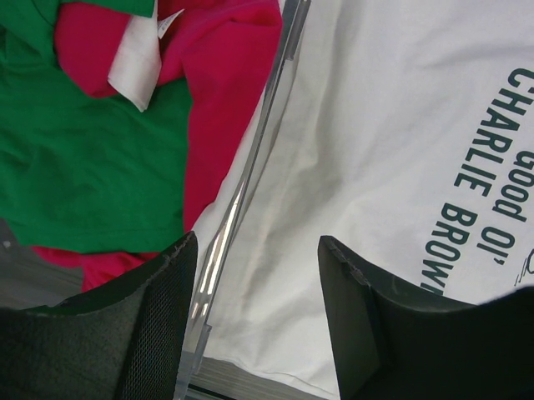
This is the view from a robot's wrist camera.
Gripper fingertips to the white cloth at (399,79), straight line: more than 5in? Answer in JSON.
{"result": true}
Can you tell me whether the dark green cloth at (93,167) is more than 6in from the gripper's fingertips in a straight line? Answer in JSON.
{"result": true}
